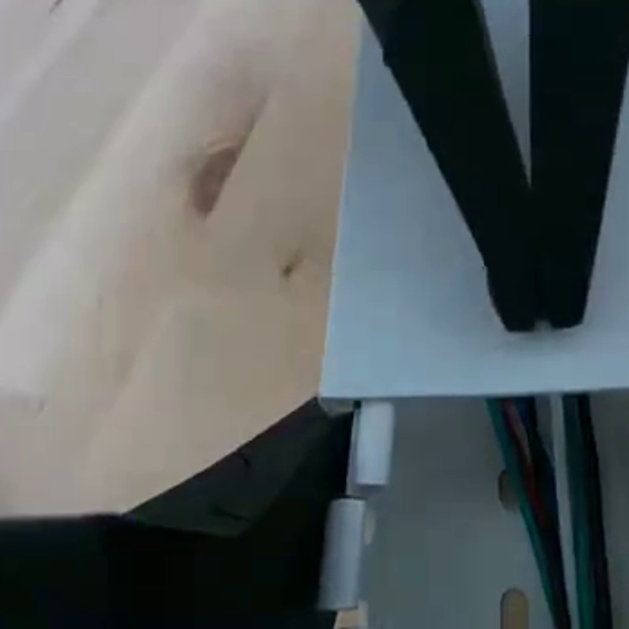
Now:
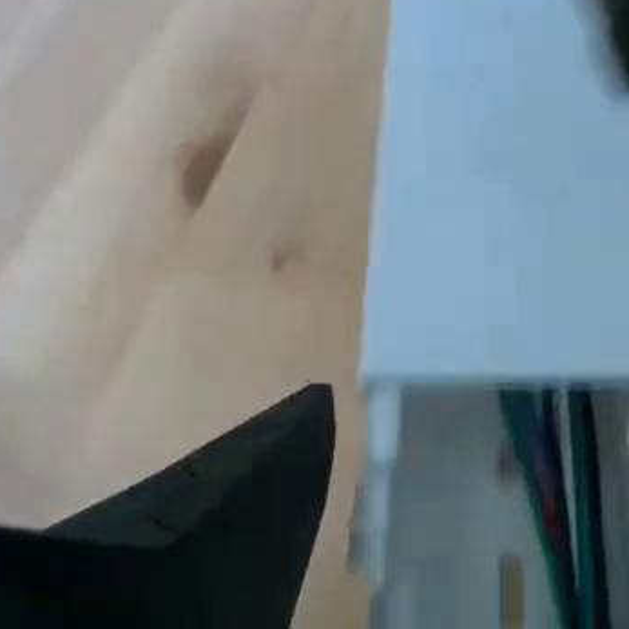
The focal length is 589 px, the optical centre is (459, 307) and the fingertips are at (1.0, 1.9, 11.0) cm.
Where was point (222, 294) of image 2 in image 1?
[229, 307]
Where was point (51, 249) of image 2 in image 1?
[59, 265]
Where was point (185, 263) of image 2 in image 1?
[194, 274]
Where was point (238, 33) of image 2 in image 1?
[253, 38]
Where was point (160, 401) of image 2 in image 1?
[164, 422]
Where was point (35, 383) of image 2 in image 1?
[37, 404]
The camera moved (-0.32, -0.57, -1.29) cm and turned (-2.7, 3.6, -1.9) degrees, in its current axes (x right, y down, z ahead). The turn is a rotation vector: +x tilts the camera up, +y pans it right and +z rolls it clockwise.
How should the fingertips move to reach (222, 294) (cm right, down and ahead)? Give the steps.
Match in image 1: (229, 307)
Lens distortion: small
With the camera's turn undone = (229, 307) rotated by (2.7, -3.6, 1.9) degrees = (185, 270)
Parallax in x = 185 − 222 = -37 px
Pixels from centre = 185 − 459 = -274 px
Depth = (focal length × move right − pixels from centre × move ahead) ÷ parallax = (589 × (-0.32) − (-274) × (-1.29)) ÷ (-37) = (-188.48 − 353.46) ÷ (-37) = -541.94 ÷ (-37) = 14.6 cm
Right of the camera = (x − centre x) × depth ÷ focal length = (222 − 459) × 14.6 ÷ 589 = -5.9 cm
Down from the camera = (y − centre y) × depth ÷ focal length = (294 − 307) × 14.6 ÷ 589 = -0.3 cm
Offset = (right, down, depth) − fingertips = (-5.9, -0.3, 14.6) − (1.0, 1.9, 11.0) = (-6.9, -2.2, 3.6) cm
Between the fingers? no
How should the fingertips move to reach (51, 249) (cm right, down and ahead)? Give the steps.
Match in image 1: (59, 265)
Lens distortion: small
With the camera's turn undone = (59, 265) rotated by (2.7, -3.6, 1.9) degrees = (2, 220)
Parallax in x = 2 − 51 = -49 px
Pixels from centre = 2 − 459 = -457 px
Depth = (focal length × move right − pixels from centre × move ahead) ÷ parallax = (589 × (-0.32) − (-457) × (-1.29)) ÷ (-49) = (-188.48 − 589.53) ÷ (-49) = -778.01 ÷ (-49) = 15.9 cm
Right of the camera ≈ -11.2 cm
Down from the camera ≈ -1.6 cm
Offset = (right, down, depth) − fingertips = (-11.2, -1.6, 15.9) − (1.0, 1.9, 11.0) = (-12.2, -3.5, 4.9) cm
Between the fingers? no
